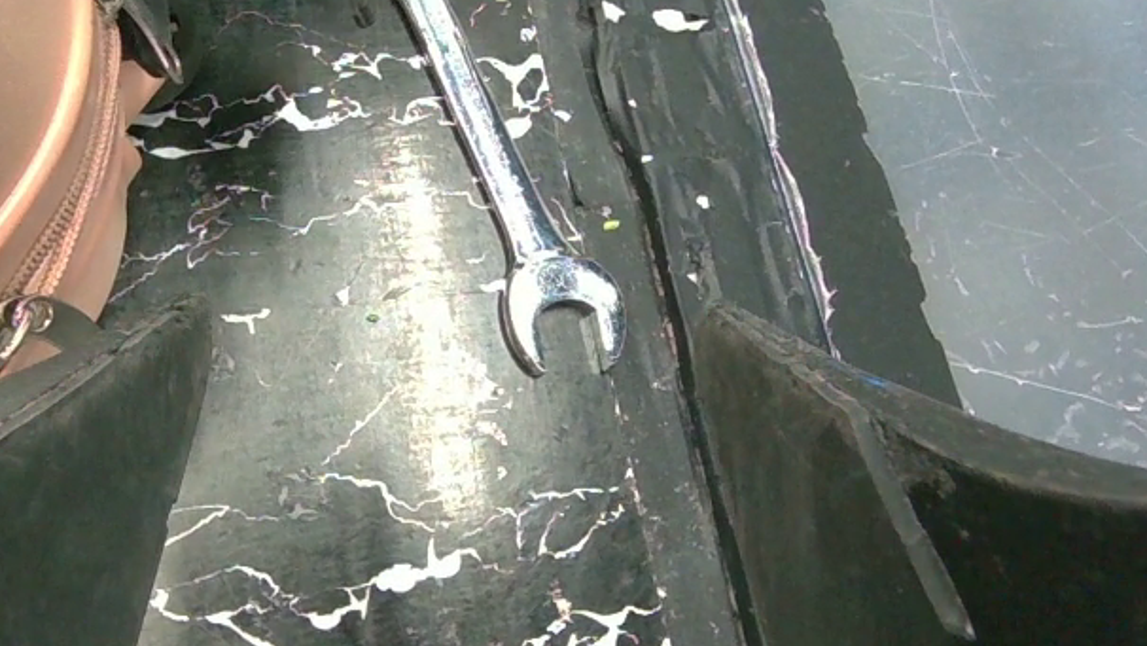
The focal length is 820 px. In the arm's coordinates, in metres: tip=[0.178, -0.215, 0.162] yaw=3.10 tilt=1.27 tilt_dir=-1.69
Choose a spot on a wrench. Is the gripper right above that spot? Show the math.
Wrench: at (551, 277)
Spot straight below the gripper: (352, 424)
Offset right in the picture ≈ 0.072 m
Offset up in the picture ≈ 0.056 m
Picture right, in the arm's axes = (cos(yaw), sin(yaw)) = (cos(3.10), sin(3.10)) = (-0.999, 0.042)
Picture up, in the arm's axes = (-sin(yaw), cos(yaw)) = (-0.042, -0.999)
Move = offset right × picture right + offset up × picture up = 0.072 × (-0.999, 0.042) + 0.056 × (-0.042, -0.999) = (-0.074, -0.053) m
Target = tip + move = (0.178, -0.215) + (-0.074, -0.053) = (0.104, -0.268) m
Length of the move = √((-0.074)² + (-0.053)²) = 0.091 m
Lined up (within 0.02 m)? 0.091 ≥ 0.02, so no
